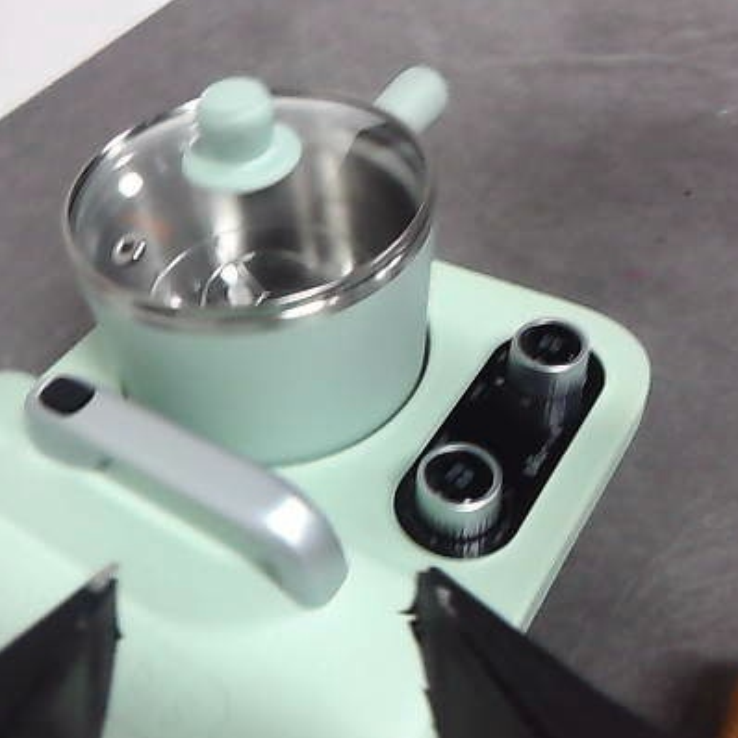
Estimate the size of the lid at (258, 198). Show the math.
True size ≈ 15.6 cm
Endpoints: (66, 210), (431, 189)
Apparent size = √((431 − 66)² + (210 − 189)²) = 366 px
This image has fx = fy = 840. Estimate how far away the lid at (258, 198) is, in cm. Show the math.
Distance from the camera = focal length × true size ÷ apparent size = 840 × 15.6 ÷ 366 = 35.8 cm
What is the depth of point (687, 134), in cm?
58.9
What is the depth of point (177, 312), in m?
0.32
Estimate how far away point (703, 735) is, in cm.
32.6
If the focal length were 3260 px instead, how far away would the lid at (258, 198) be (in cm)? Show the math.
Distance from the camera = focal length × true size ÷ apparent size = 3260 × 15.6 ÷ 366 = 139.0 cm
